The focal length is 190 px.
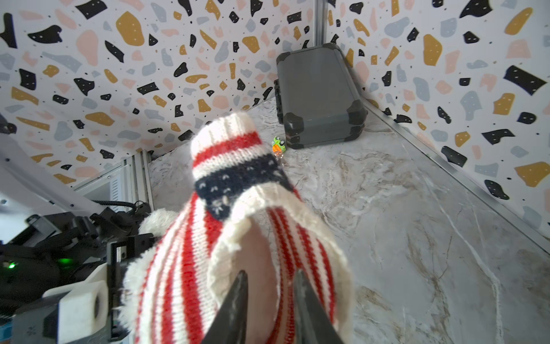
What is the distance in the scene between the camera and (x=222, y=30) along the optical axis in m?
0.566

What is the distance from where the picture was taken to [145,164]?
0.653 metres

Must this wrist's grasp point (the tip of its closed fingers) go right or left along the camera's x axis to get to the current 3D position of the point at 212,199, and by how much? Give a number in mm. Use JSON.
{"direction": "left", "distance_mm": 30}

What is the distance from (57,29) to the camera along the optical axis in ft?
1.391

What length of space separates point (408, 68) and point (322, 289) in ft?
1.909

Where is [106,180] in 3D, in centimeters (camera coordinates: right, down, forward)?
(-55.5, 3.3, 65.2)

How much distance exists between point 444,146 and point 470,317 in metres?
0.348

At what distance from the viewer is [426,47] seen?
0.433 m

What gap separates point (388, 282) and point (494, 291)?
174 millimetres

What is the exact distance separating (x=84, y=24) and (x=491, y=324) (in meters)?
0.975

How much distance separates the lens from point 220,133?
0.116 meters

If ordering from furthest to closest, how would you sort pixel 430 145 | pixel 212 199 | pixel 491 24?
pixel 430 145, pixel 491 24, pixel 212 199

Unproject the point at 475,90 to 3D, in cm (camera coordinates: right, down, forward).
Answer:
(41.4, -15.1, 39.0)

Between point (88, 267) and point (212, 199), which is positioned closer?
point (212, 199)

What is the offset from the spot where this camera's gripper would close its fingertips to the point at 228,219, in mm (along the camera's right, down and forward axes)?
(-20, -27, 3)

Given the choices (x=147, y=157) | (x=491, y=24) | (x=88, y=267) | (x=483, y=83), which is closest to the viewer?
(x=88, y=267)

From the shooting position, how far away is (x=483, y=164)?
17.11 inches

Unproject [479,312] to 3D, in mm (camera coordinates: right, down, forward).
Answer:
(363, 232, 336)

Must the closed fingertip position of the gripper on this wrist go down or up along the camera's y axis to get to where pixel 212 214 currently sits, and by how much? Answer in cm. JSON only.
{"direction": "up", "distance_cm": 2.8}

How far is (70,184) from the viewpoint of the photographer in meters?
0.653

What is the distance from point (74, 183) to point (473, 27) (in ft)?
3.672

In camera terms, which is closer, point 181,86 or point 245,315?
point 245,315

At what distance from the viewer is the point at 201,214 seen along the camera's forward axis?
0.341ft

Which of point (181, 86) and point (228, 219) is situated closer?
point (228, 219)

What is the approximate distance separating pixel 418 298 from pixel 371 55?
57.2 cm

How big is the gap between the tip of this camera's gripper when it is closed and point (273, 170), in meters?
0.053

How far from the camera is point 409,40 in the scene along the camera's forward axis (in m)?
0.457
